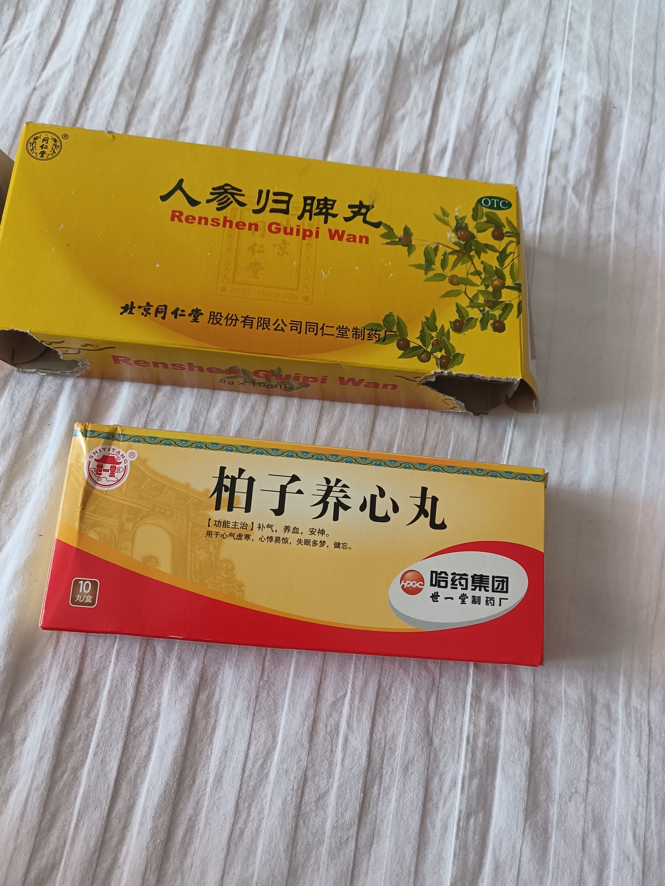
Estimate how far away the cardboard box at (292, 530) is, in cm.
23.4
